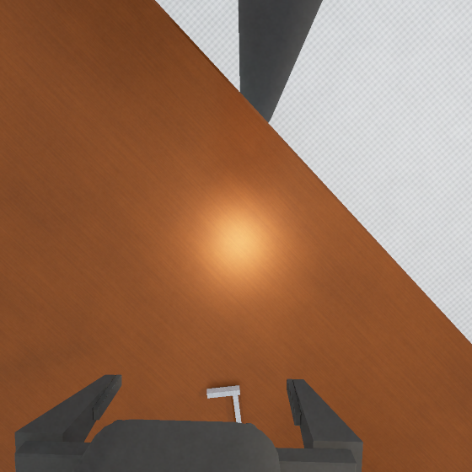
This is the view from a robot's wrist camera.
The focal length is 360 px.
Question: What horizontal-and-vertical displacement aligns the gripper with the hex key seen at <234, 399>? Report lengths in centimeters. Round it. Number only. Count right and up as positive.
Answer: [1, -8]

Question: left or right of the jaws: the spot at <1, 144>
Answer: left

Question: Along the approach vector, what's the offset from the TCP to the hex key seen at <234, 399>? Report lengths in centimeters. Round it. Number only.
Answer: 11

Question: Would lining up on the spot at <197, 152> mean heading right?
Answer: No

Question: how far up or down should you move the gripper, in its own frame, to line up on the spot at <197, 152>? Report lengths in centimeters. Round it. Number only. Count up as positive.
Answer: 10

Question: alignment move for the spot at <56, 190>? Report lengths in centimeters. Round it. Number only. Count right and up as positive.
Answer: [-12, 8]

